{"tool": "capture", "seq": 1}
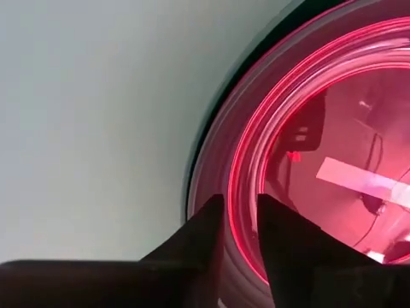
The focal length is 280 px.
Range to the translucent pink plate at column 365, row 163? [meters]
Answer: 0.136
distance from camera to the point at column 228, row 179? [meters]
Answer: 0.143
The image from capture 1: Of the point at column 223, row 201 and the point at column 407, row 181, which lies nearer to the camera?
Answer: point at column 223, row 201
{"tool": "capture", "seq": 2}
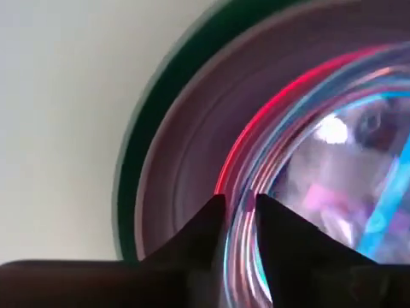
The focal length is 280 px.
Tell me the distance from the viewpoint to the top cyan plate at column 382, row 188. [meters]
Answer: 0.142
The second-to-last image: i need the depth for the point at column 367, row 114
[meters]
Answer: 0.129
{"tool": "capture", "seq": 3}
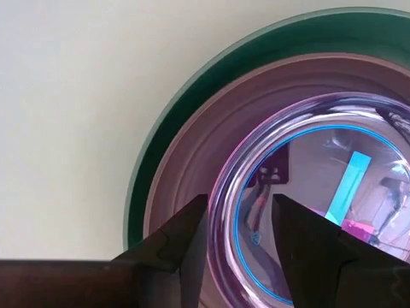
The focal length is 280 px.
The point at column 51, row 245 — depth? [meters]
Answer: 0.176
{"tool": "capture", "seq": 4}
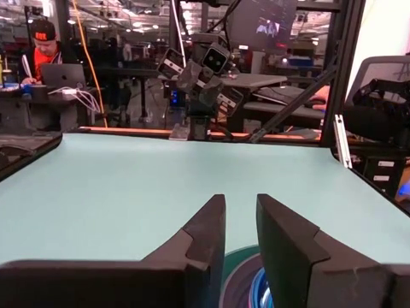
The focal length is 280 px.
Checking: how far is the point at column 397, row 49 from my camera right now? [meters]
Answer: 2.932
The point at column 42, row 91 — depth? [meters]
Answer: 1.930
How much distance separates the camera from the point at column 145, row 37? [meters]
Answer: 3.497
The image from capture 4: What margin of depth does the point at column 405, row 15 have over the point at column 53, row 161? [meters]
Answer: 2.198
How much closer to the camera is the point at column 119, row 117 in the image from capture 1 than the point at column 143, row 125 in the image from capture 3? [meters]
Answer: 0.026
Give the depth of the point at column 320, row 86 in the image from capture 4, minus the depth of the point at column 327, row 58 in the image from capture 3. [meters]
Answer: 0.612
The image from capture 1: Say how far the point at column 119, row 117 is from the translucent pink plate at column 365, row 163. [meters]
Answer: 0.125
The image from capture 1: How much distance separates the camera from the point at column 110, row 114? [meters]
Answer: 0.140
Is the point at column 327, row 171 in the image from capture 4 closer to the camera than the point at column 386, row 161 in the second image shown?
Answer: Nope
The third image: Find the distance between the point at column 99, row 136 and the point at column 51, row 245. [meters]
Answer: 0.077
